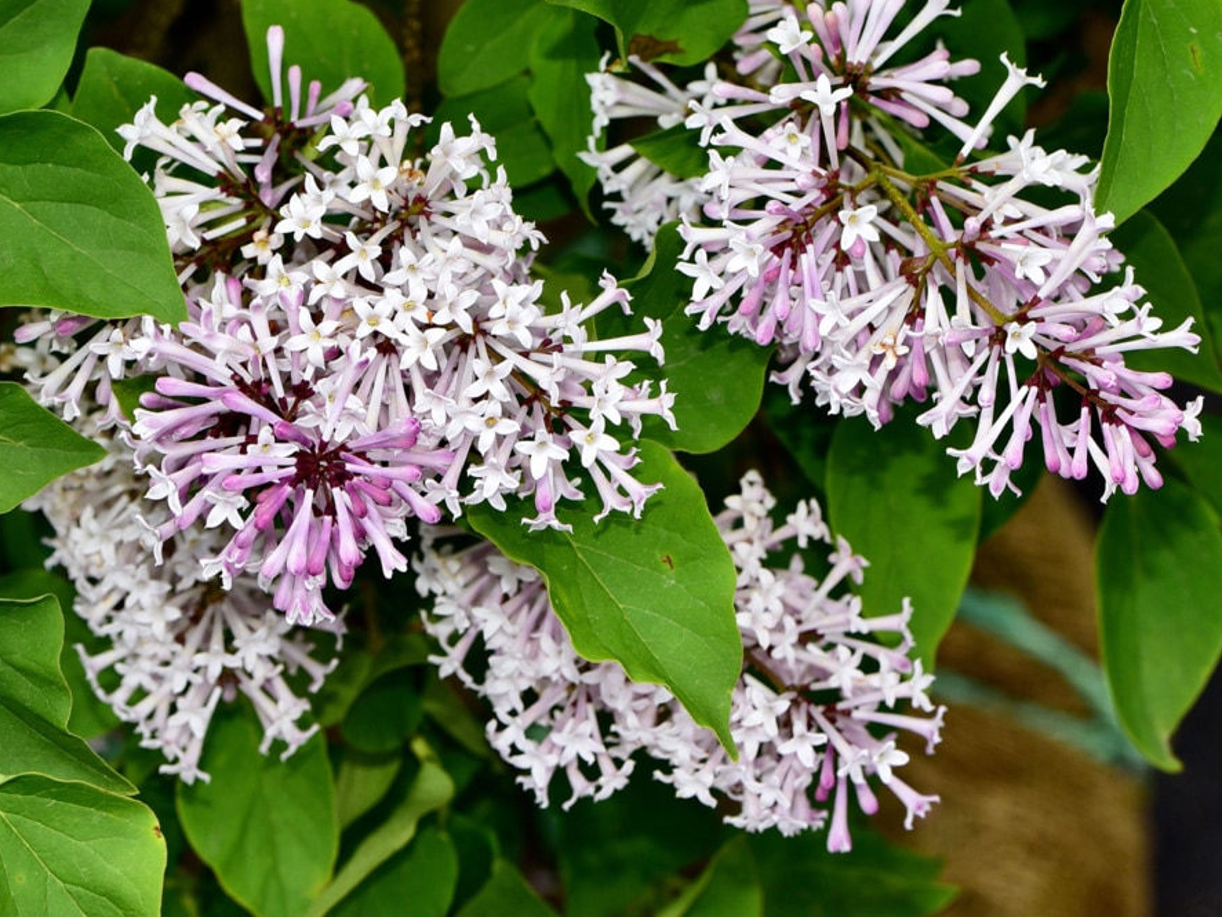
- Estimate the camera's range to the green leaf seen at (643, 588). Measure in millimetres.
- 409 millimetres
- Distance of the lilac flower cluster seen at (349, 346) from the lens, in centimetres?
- 37.8 centimetres
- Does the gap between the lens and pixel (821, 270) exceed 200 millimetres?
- Yes
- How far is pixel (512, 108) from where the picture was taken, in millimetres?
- 447 millimetres
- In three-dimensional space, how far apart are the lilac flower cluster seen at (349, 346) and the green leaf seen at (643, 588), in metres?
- 0.072 metres
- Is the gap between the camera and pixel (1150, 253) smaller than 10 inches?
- No
